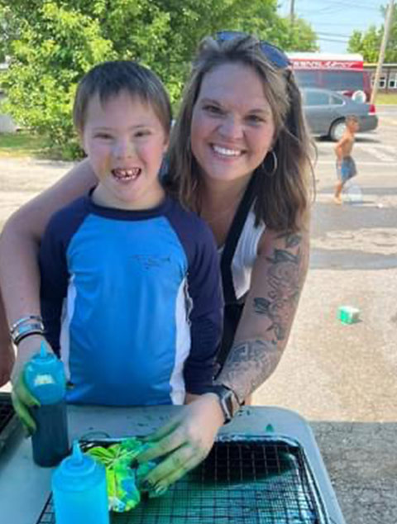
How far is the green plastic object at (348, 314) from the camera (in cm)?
421.5
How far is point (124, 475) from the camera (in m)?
1.053
